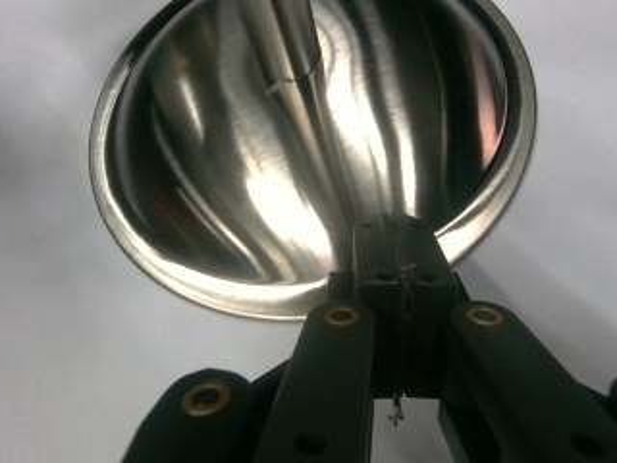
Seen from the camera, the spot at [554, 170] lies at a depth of 11.6 cm.
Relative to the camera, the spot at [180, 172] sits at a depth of 13.4 cm.
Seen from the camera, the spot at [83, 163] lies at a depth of 15.1 cm.
